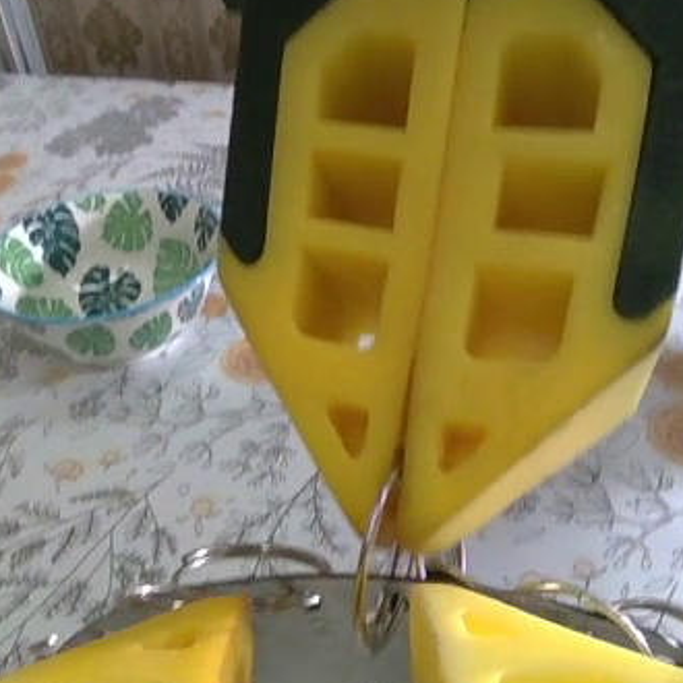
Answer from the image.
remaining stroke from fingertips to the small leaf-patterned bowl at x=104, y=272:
347mm
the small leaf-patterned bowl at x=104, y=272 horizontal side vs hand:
left
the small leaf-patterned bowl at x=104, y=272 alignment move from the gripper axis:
120mm left, then 92mm down
